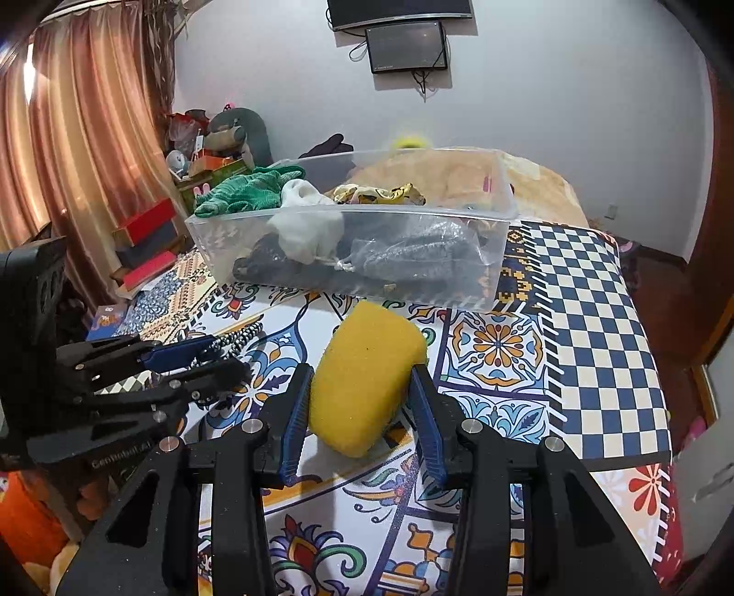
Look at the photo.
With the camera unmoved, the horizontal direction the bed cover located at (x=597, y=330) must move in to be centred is left.
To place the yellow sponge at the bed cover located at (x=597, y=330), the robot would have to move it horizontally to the right in the image.
